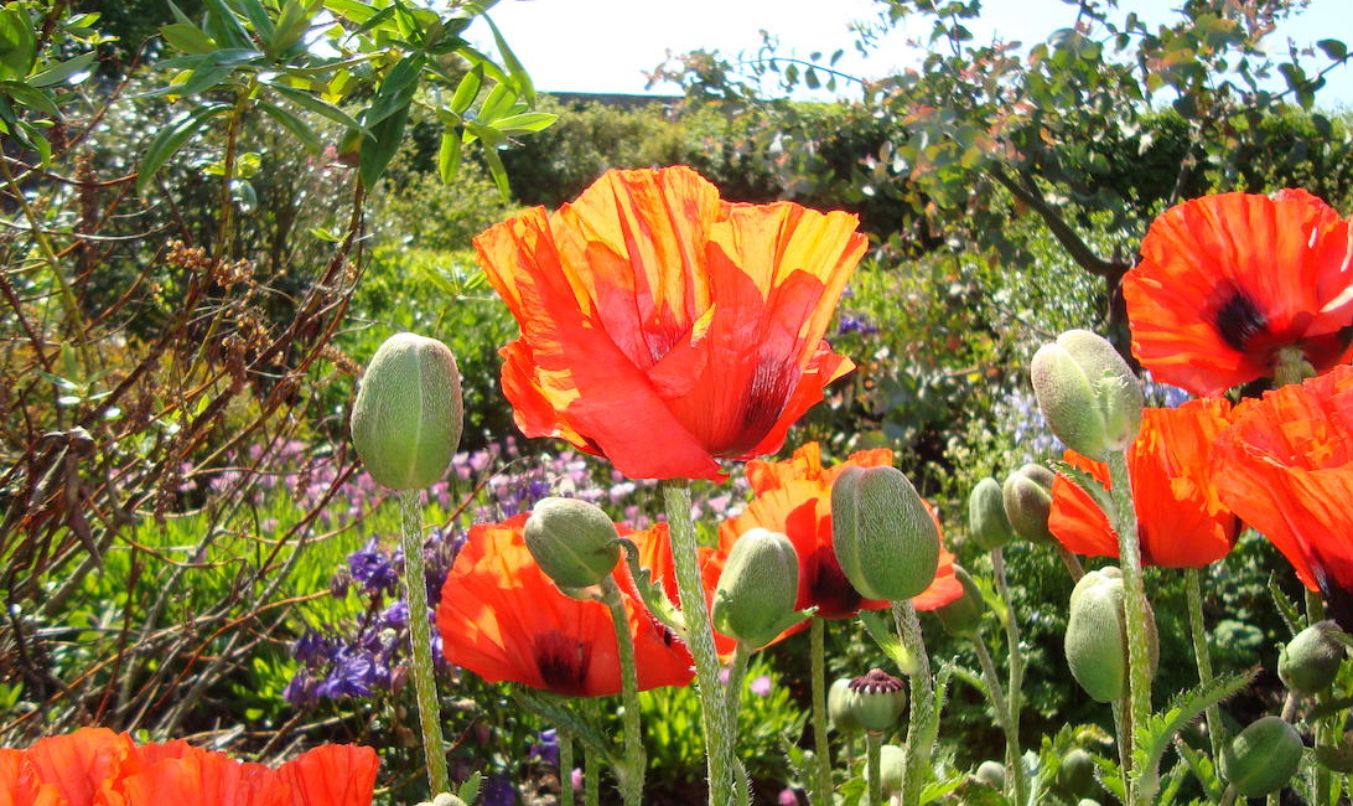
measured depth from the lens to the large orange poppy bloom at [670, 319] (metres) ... 0.510
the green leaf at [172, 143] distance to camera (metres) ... 0.665
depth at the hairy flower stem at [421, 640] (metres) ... 0.493
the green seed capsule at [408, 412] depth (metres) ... 0.490
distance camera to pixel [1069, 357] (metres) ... 0.542
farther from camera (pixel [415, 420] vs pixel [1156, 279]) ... pixel [1156, 279]
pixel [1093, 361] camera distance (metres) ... 0.541
